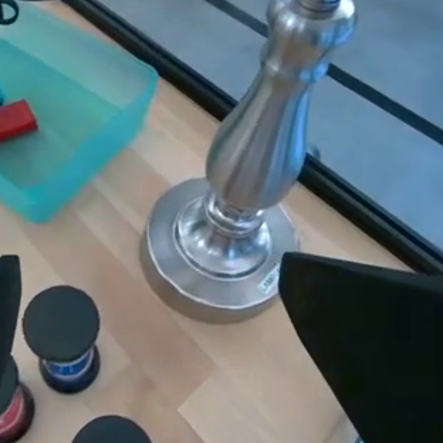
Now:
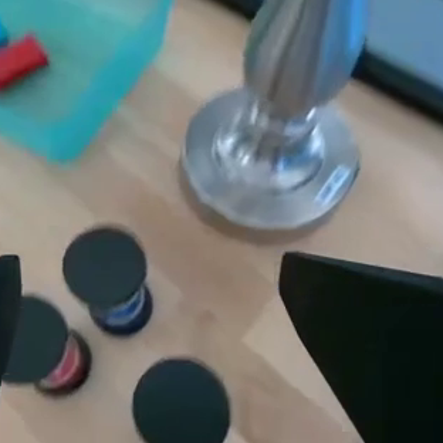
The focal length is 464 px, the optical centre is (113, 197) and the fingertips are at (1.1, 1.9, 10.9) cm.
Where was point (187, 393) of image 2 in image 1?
out of view
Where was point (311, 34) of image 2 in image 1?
[263, 148]
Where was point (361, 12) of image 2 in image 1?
[303, 137]
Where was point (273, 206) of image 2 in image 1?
[221, 288]
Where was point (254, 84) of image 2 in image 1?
[213, 179]
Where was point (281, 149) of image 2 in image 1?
[232, 239]
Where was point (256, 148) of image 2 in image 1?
[210, 234]
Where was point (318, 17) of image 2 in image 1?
[270, 136]
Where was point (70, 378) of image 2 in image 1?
[12, 428]
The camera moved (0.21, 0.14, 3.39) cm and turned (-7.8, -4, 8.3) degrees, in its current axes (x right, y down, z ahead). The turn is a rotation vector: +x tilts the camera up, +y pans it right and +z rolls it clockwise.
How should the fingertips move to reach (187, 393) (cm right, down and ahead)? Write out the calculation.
Same point in image 1: out of view, so can't triangulate
Depth by eye ≈ 22.0 cm
Right of the camera = (x − centre x) × depth ÷ focal length = (187 − 113) × 22.0 ÷ 464 = 3.5 cm
Down from the camera = (y − centre y) × depth ÷ focal length = (393 − 197) × 22.0 ÷ 464 = 9.3 cm
From the fingertips = (right, down, depth) − fingertips = (3.5, 9.3, 22.0) − (1.1, 1.9, 10.9) = (2.4, 7.4, 11.1) cm
Is that point where the fingertips would close? no
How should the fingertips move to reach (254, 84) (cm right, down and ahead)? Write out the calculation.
Same point in image 1: (213, 179)
Lens distortion: small, but the point shifts too little to triangulate reliably
Depth by eye ≈ 26.2 cm
Right of the camera = (x − centre x) × depth ÷ focal length = (254 − 113) × 26.2 ÷ 464 = 8.0 cm
Down from the camera = (y − centre y) × depth ÷ focal length = (84 − 197) × 26.2 ÷ 464 = -6.4 cm
From the fingertips = (right, down, depth) − fingertips = (8.0, -6.4, 26.2) − (1.1, 1.9, 10.9) = (6.9, -8.3, 15.3) cm
Is that point where the fingertips would close? no
